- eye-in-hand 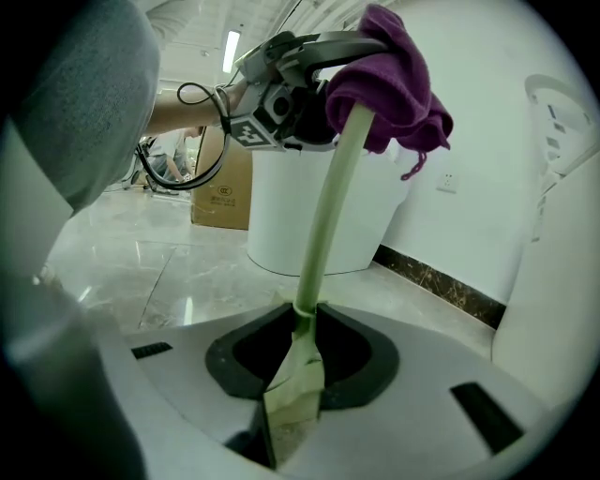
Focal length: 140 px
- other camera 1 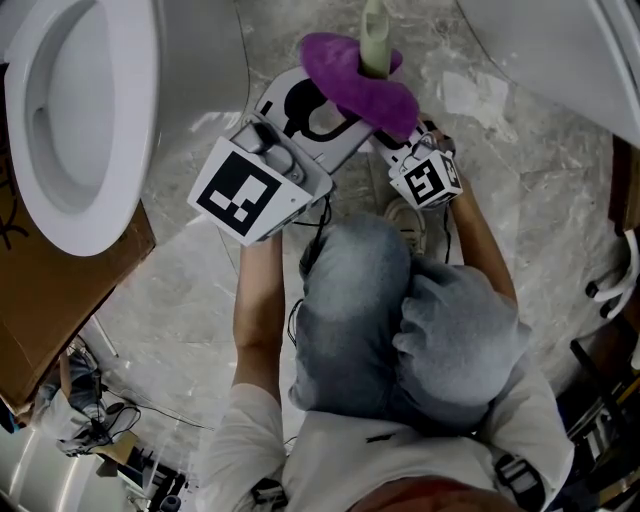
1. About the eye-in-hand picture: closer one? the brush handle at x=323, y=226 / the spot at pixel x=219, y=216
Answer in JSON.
{"value": "brush handle at x=323, y=226"}
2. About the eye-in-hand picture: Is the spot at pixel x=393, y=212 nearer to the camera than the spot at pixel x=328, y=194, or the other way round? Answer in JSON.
{"value": "spot at pixel x=328, y=194"}
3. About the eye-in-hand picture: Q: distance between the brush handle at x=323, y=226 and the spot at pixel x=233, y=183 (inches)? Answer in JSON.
{"value_in": 23.4}
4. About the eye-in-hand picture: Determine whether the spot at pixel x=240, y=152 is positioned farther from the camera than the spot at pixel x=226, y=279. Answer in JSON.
{"value": true}
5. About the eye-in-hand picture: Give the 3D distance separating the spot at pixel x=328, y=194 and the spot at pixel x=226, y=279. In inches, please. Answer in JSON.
{"value_in": 11.5}
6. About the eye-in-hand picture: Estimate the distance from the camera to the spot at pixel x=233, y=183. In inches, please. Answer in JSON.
{"value_in": 21.7}
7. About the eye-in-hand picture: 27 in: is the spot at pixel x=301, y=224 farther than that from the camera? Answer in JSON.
{"value": false}
